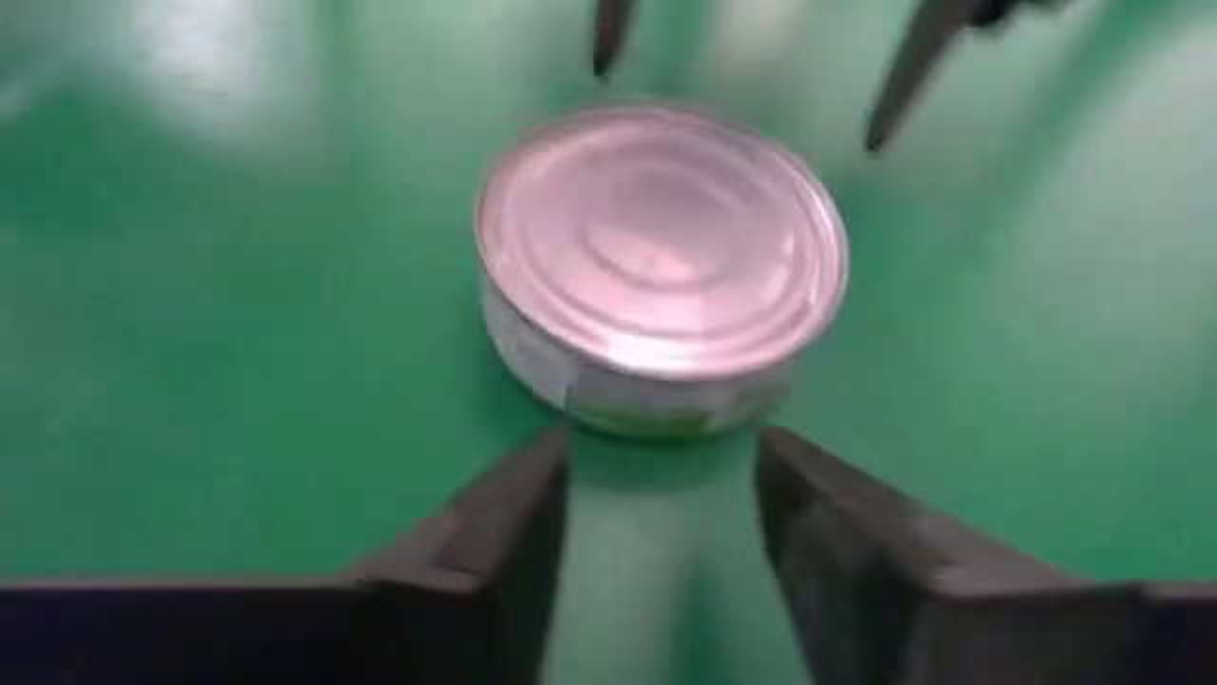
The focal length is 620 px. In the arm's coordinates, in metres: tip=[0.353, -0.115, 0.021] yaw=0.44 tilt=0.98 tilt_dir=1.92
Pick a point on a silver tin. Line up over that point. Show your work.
Silver tin: pixel (660, 234)
Spot straight below the gripper: (642, 518)
Offset right in the picture ≈ -0.002 m
Offset up in the picture ≈ 0.044 m
Picture right, in the arm's axes = (cos(yaw), sin(yaw)) = (cos(0.44), sin(0.44)) = (0.905, 0.426)
Picture up, in the arm's axes = (-sin(yaw), cos(yaw)) = (-0.426, 0.905)
Move = offset right × picture right + offset up × picture up = -0.002 × (0.905, 0.426) + 0.044 × (-0.426, 0.905) = (-0.021, 0.039) m
New position = tip + move = (0.353, -0.115) + (-0.021, 0.039) = (0.332, -0.076) m
Length of the move = √((-0.021)² + 0.039²) = 0.044 m
Lined up before moving (within 0.02 m)? 0.044 ≥ 0.02, so no
